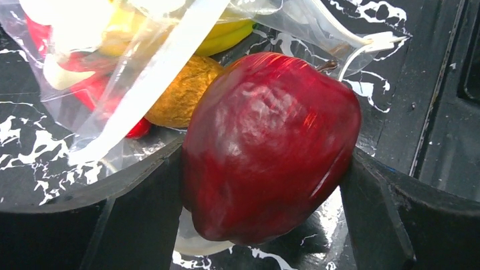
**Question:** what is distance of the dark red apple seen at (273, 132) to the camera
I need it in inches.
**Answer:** 4.0 inches.

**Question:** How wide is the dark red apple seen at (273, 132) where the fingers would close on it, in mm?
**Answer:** 66 millimetres.

